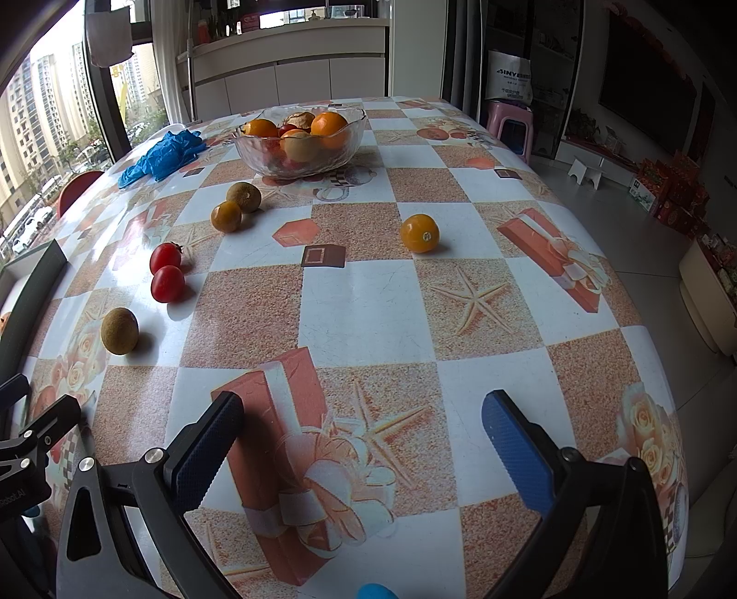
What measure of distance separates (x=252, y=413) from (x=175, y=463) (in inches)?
2.04

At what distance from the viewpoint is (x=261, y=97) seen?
1.129 meters

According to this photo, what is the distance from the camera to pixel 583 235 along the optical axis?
0.579 feet

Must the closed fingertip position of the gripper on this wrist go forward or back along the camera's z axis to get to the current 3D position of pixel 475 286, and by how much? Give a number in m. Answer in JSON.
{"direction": "forward", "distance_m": 0.021}

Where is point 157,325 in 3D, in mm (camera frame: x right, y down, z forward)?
(-121, 6, 136)

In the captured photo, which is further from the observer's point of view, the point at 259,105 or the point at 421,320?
the point at 259,105

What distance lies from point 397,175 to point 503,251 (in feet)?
0.397

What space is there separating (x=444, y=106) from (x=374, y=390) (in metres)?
0.530

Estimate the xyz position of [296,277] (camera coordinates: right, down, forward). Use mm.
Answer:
(-37, -21, 156)

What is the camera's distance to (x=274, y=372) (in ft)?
0.400

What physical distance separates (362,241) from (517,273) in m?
0.100

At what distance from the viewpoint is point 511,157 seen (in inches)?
10.29

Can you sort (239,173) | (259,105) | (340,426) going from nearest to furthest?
1. (340,426)
2. (239,173)
3. (259,105)

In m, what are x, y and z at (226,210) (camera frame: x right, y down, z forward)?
(-0.094, -0.073, 0.172)

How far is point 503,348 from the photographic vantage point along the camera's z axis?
0.127m

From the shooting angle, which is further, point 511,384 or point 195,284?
point 195,284

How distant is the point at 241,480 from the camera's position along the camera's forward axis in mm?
92

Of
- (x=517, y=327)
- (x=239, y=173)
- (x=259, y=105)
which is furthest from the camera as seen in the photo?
(x=259, y=105)

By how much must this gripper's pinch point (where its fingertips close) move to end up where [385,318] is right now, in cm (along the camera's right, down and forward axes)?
(1.1, -3.5, 1.0)

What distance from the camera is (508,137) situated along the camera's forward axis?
1.237 meters

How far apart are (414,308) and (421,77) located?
1476 mm

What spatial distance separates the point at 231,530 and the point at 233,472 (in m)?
0.025

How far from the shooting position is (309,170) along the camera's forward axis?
0.214 meters

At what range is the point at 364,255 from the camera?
166 mm

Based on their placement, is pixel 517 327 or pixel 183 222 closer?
pixel 517 327

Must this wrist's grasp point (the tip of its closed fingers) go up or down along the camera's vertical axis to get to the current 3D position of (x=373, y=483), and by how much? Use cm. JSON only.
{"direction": "down", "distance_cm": 2.8}

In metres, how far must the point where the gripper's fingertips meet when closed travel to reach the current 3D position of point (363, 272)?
0.067
